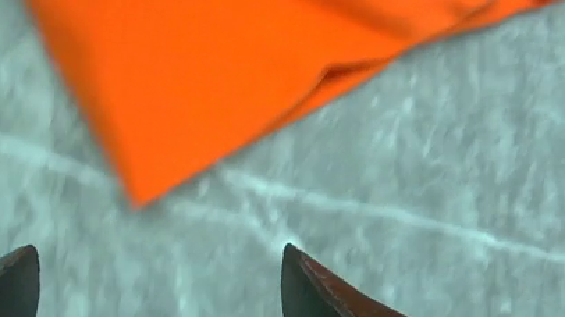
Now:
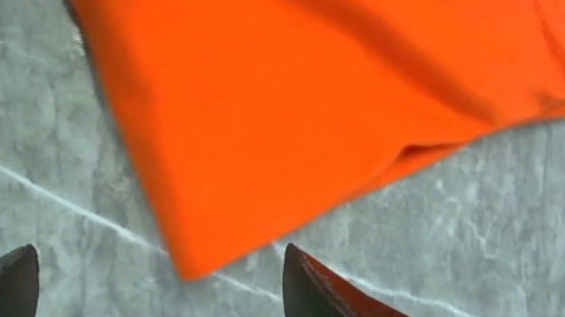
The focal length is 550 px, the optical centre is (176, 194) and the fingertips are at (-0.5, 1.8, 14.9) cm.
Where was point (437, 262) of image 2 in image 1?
[382, 172]
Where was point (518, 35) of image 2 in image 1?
out of view
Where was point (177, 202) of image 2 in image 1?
[122, 140]
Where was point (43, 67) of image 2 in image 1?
out of view
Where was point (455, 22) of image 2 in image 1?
out of view
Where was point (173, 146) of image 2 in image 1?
[111, 92]
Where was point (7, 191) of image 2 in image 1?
out of view
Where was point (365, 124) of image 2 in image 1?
[285, 52]
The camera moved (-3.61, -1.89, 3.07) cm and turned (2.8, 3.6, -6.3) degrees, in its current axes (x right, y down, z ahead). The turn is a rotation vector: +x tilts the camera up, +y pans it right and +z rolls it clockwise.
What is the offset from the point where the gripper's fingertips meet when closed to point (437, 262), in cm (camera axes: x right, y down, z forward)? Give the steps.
Match in image 1: (382, 172)
Lens distortion: small
With the camera's turn undone = (382, 172) rotated by (-2.8, -3.6, 6.3) degrees = (343, 219)
Parallax in x = 343 - 437 = -94 px
Pixels from centre = 343 - 176 = 167 px
Depth = (focal length * move right - pixels from centre * move ahead) / parallax = (550 * (-3.61) - 167 * 3.07) / (-94) = (-1985.5 - 512.69) / (-94) = -2498.19 / (-94) = 26.6 cm
Right of the camera: about 12.8 cm
Down from the camera: about 3.3 cm
From the fingertips = (right, down, depth) - fingertips = (12.8, 3.3, 26.6) - (-0.5, 1.8, 14.9) = (13.3, 1.5, 11.7) cm
Between the fingers? no
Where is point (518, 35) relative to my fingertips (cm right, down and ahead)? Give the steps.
Match in image 1: out of view, so can't triangulate
Depth by eye: about 23.0 cm
Right of the camera: about 14.5 cm
Down from the camera: about -6.8 cm
From the fingertips = (right, down, depth) - fingertips = (14.5, -6.8, 23.0) - (-0.5, 1.8, 14.9) = (15.0, -8.6, 8.1) cm
Between the fingers? no
